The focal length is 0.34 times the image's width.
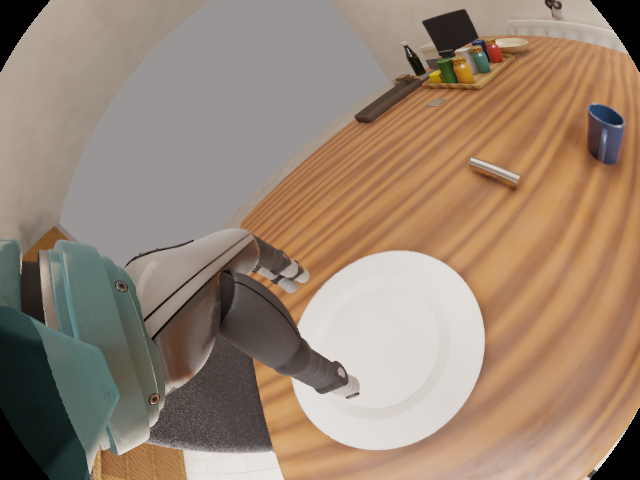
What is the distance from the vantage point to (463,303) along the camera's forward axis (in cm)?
20.7

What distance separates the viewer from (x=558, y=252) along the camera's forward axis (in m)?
0.153

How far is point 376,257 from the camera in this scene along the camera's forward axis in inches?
13.02

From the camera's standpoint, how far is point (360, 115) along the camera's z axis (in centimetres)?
74.6

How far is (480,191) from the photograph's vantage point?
281 millimetres

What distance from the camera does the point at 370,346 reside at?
25.9cm

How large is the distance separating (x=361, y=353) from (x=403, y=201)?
0.273m

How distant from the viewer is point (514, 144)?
26.9cm

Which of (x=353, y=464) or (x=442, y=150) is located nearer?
(x=353, y=464)

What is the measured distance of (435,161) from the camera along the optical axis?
1.261ft

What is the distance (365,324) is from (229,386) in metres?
0.549

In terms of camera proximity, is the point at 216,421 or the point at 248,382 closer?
the point at 216,421

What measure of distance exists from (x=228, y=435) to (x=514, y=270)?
713 mm

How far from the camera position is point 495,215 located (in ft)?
0.803

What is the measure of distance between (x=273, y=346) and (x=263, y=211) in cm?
74.1

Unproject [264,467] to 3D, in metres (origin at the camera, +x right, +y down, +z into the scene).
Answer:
(-0.338, 1.385, 0.769)

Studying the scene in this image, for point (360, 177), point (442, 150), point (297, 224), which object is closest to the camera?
point (442, 150)

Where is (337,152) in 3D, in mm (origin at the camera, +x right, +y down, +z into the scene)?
(59, -296, 693)

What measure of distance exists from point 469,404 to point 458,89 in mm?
798

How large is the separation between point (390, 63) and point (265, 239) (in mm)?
3795

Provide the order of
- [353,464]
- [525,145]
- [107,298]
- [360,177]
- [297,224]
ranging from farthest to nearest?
[297,224] > [360,177] > [525,145] > [353,464] > [107,298]

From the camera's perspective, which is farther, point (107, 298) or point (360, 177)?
point (360, 177)

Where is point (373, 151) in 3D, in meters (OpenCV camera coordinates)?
(0.148, -0.244, 0.555)
